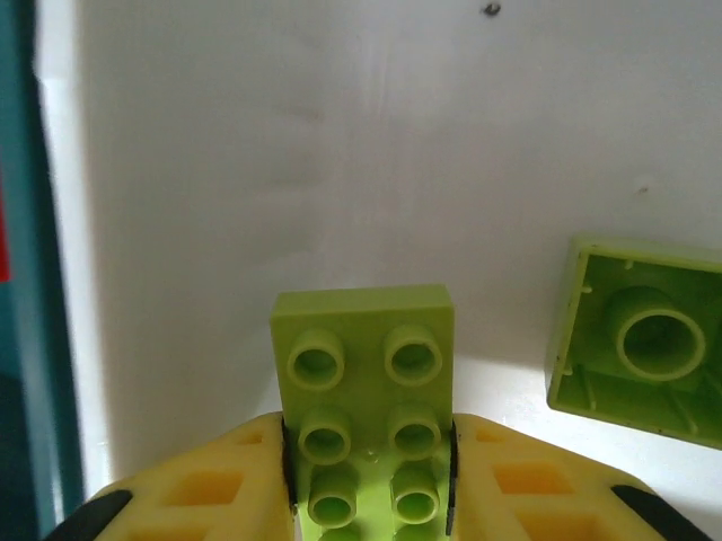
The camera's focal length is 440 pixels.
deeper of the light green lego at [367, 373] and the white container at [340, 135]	The white container
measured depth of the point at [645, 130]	8.8 cm
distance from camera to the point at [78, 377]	6.2 cm
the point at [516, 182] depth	9.8 cm
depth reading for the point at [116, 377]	6.1 cm
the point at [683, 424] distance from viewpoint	7.8 cm
